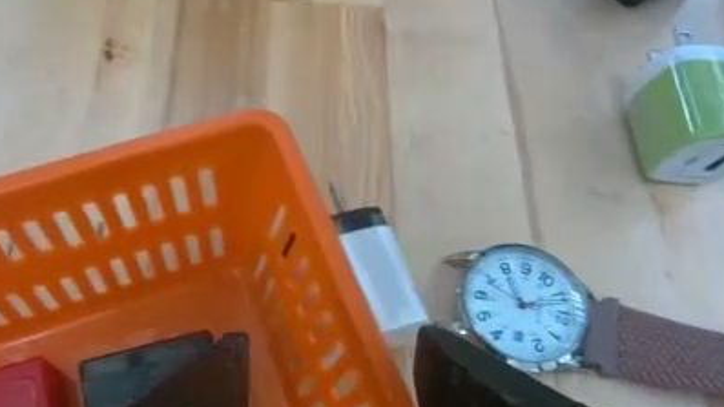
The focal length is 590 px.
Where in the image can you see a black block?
(144, 376)

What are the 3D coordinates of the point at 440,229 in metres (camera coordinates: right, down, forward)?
(0.025, 0.009, 0.196)

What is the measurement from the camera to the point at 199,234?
0.505 feet

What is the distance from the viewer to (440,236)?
19.5cm

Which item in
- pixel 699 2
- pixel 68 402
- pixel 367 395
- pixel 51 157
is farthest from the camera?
pixel 699 2

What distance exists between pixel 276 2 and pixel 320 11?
17 mm

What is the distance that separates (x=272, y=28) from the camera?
228 mm

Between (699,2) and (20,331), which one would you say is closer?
(20,331)

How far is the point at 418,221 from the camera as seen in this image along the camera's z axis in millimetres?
196

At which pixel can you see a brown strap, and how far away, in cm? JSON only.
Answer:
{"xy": [697, 354], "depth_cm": 18.2}

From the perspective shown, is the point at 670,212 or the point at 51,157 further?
the point at 670,212

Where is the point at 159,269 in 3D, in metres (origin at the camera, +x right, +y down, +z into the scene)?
(-0.056, 0.018, 0.158)

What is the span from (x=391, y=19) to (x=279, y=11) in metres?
0.043

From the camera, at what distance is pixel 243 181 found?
0.145 metres

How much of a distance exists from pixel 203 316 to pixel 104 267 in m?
0.032

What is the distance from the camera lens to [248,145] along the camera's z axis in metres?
0.137

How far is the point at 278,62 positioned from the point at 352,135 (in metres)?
0.041

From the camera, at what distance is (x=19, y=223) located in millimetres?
125

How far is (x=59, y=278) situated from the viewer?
0.144m
